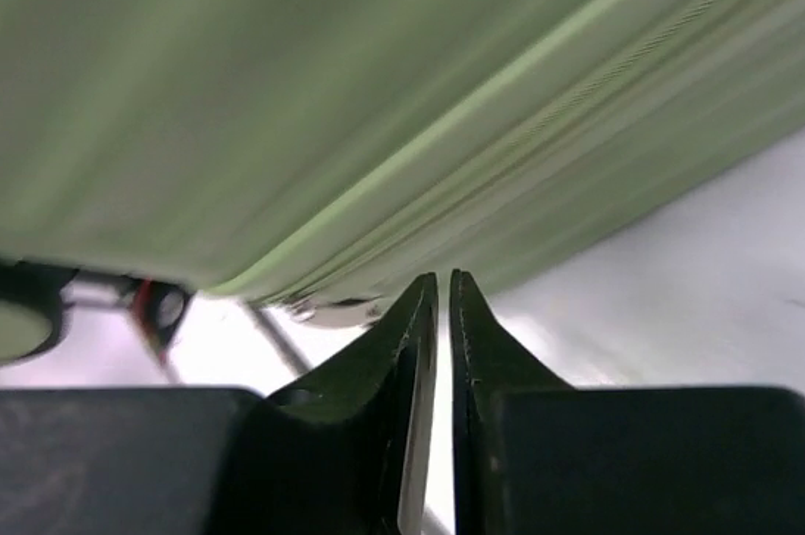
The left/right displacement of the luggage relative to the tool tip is 0.9 inches to the left.
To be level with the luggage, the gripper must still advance 0.6 inches.
